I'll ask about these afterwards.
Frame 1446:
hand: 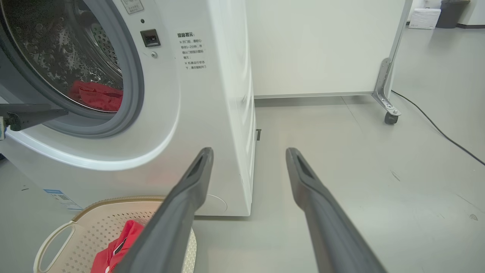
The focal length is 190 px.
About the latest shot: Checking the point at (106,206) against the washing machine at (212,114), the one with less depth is the washing machine at (212,114).
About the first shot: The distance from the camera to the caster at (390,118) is 692mm.
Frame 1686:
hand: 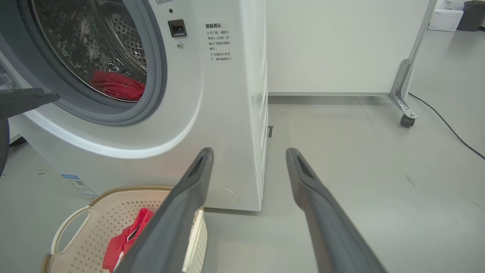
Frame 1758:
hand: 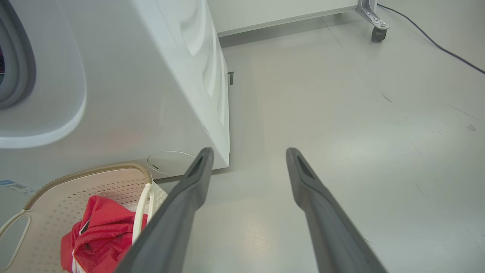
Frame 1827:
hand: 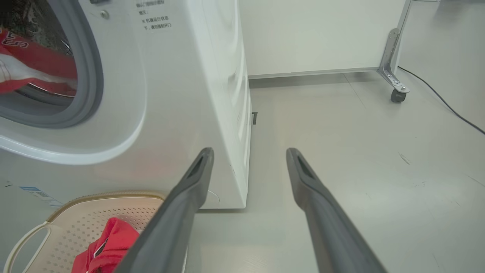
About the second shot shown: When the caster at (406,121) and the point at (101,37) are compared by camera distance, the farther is the caster at (406,121).
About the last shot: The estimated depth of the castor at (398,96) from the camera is 629mm.
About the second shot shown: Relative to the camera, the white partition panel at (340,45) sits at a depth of 682mm.
